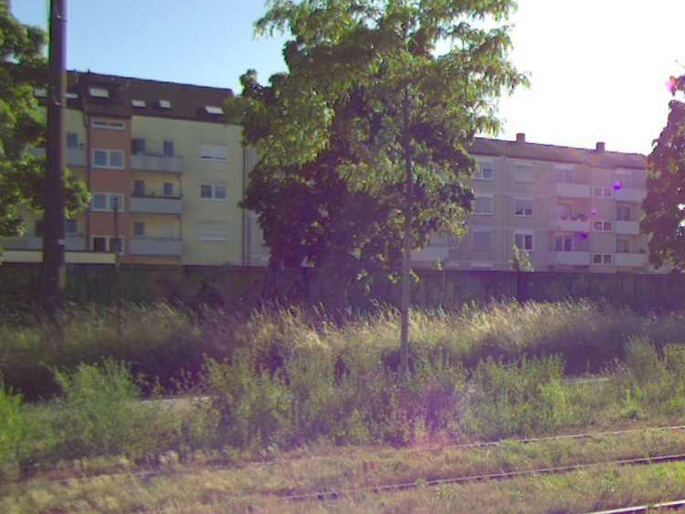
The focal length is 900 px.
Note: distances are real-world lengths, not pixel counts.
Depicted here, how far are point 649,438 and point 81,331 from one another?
1150 centimetres

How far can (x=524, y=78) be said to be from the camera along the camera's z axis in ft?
32.0

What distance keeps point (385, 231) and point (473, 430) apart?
1625 cm

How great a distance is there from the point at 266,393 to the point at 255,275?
1959cm

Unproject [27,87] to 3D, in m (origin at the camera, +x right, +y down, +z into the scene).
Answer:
(-7.85, -4.18, 25.78)

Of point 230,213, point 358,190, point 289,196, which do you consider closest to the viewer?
point 289,196

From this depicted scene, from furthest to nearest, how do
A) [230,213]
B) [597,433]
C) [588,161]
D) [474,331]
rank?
1. [588,161]
2. [230,213]
3. [474,331]
4. [597,433]

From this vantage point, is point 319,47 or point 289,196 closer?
point 319,47

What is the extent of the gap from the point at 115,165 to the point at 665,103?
4198cm

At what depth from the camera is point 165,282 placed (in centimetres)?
2860

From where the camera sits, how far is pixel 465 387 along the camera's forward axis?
11.0 meters

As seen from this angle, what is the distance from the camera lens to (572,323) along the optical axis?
1958 cm

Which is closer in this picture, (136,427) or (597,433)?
(597,433)

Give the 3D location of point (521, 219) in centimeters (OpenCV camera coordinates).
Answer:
(1528, -316, 7591)

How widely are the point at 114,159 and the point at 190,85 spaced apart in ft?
32.4

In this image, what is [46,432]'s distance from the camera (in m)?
8.78

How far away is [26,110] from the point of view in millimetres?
24212

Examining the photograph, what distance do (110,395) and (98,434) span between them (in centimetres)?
51

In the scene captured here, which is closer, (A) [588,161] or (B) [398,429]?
(B) [398,429]

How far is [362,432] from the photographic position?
9.26 meters

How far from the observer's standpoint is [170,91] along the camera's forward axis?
6959 cm

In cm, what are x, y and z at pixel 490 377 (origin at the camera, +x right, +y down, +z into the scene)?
(192, 151, 1154)

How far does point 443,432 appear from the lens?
8.72m
